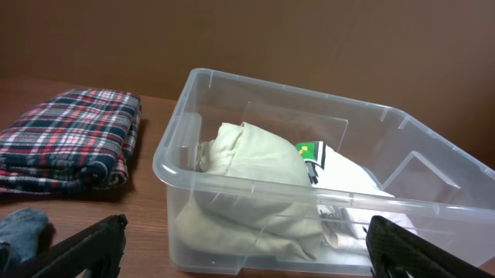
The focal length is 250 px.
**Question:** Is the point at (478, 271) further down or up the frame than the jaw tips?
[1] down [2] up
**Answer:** [1]

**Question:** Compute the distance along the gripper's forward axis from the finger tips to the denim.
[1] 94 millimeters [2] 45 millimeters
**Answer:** [1]

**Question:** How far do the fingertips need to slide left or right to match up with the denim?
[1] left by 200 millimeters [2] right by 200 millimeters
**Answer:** [1]

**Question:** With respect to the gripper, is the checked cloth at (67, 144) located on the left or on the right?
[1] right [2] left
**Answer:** [2]

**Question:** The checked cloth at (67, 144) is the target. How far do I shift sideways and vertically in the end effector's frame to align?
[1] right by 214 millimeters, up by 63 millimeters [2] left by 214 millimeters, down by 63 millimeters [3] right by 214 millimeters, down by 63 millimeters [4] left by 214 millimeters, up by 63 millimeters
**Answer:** [2]

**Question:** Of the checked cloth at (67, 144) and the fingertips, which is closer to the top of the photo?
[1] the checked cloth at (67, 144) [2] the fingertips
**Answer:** [1]

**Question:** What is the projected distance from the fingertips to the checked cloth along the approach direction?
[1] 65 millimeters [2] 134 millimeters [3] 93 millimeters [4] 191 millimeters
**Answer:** [4]

